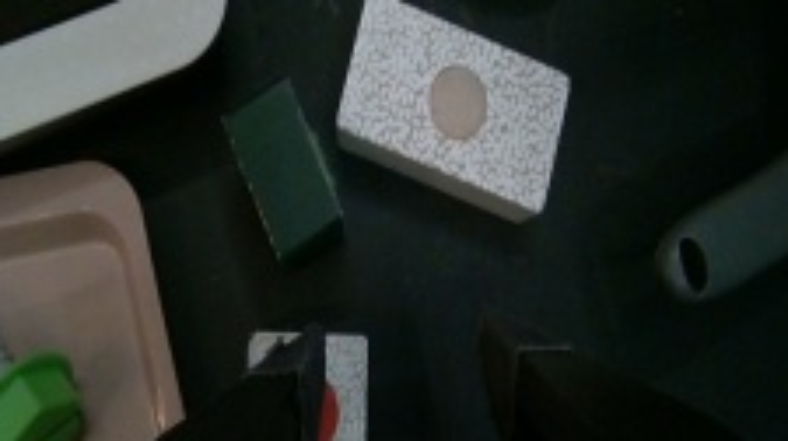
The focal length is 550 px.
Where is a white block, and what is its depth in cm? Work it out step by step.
Position in the image: (439, 103)
Endpoints: (353, 67), (555, 154)
Size in pixels = √((555 − 353)² + (154 − 67)²) = 220 px
Real size ≈ 7.3 cm
Depth = focal length × real size / size in pixels = 550 × 7.3 / 220 = 18.2 cm
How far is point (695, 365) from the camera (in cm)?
20.5
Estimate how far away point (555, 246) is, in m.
0.205
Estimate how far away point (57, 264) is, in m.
0.189
